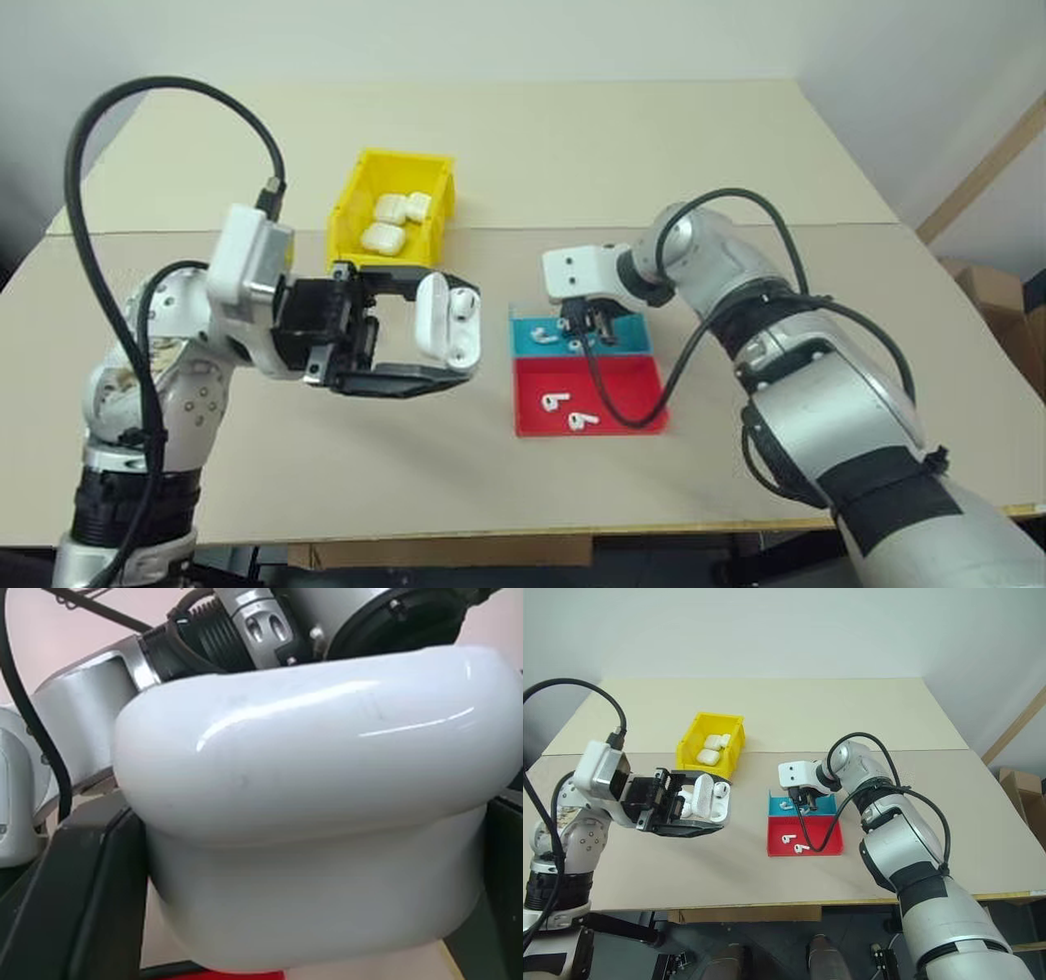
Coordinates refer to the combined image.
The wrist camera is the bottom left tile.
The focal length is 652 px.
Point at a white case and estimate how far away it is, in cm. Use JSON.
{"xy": [323, 806], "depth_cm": 7.9}
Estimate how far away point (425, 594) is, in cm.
25.0
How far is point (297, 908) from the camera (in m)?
0.09
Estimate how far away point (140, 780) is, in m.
0.08
